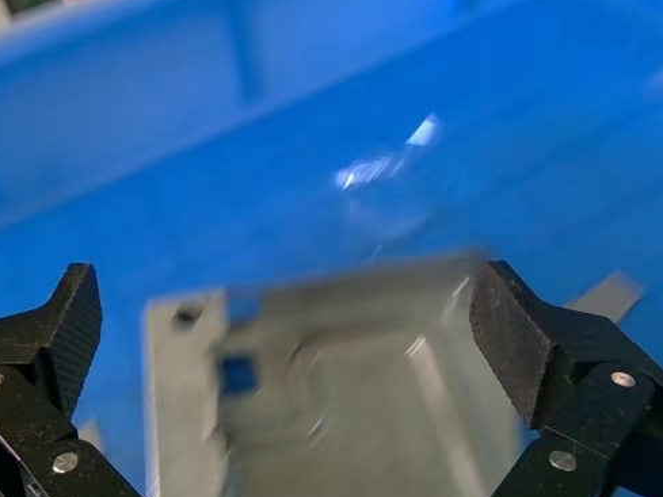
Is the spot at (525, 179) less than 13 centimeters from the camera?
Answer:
no
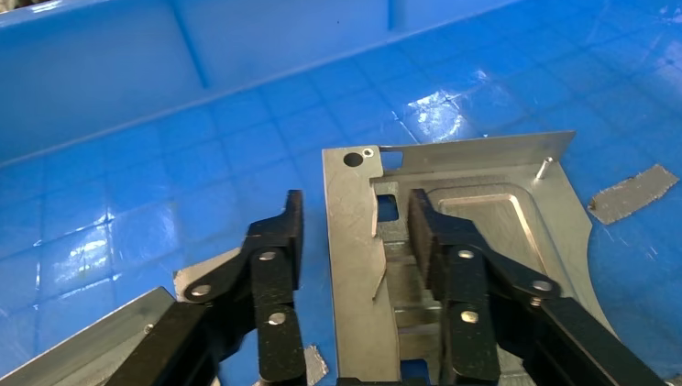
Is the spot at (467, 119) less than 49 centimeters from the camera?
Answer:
yes
